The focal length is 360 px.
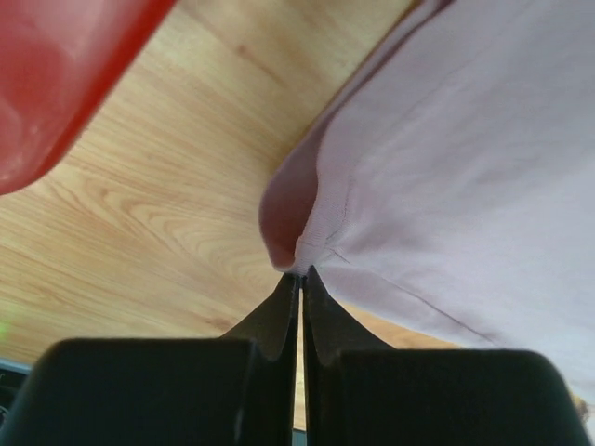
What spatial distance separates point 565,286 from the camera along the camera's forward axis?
0.212 m

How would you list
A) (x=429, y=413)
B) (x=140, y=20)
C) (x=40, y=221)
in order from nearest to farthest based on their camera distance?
1. (x=429, y=413)
2. (x=140, y=20)
3. (x=40, y=221)

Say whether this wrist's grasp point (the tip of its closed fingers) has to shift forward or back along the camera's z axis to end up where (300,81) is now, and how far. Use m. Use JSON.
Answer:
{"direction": "back", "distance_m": 0.026}

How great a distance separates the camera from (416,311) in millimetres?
222

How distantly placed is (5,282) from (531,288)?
28.6 centimetres

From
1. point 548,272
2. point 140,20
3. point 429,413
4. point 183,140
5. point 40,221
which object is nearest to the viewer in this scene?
point 429,413

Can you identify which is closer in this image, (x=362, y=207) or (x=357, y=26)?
(x=357, y=26)

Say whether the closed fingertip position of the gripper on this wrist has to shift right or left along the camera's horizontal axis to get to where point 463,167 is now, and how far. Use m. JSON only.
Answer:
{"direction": "right", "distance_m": 0.068}

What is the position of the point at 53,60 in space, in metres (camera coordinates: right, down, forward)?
(-0.074, -0.049, 0.106)

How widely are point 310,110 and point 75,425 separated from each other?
118mm

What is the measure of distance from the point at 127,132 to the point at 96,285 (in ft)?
0.319

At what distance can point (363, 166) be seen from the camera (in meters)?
0.148

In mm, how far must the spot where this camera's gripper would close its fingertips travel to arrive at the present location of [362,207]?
41

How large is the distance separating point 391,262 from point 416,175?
5.5 cm

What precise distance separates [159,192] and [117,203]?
0.065 ft

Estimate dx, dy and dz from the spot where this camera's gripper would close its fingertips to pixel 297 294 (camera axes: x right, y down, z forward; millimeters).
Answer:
(-1, 1, -34)

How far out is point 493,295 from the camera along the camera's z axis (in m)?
0.214

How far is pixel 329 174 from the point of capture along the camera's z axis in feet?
0.490

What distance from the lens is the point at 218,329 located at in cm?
22.2

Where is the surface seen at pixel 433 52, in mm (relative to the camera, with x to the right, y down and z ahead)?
(43, -57, 119)

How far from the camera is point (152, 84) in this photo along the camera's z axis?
120mm

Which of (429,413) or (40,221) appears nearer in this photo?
(429,413)

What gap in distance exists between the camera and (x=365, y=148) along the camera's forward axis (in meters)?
0.142

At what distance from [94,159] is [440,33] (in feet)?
0.428

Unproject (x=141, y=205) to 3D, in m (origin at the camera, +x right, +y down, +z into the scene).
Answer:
(-0.069, -0.008, 0.154)

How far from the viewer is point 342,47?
0.116 m

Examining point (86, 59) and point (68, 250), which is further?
point (68, 250)
